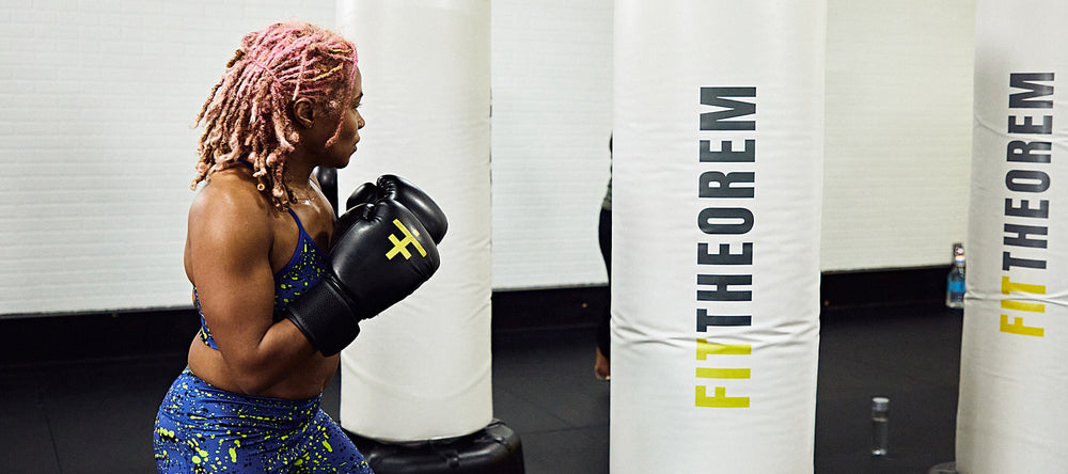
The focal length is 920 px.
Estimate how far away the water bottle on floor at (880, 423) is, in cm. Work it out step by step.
Opposite edges: (880, 396), (878, 457)
Physical size ≈ 25.3 cm
Apparent size = sqrt((880 - 878)^2 + (457 - 396)^2) = 61 px
Distance = focal length * physical size / apparent size = 920 * 25.3 / 61 = 381.6 cm
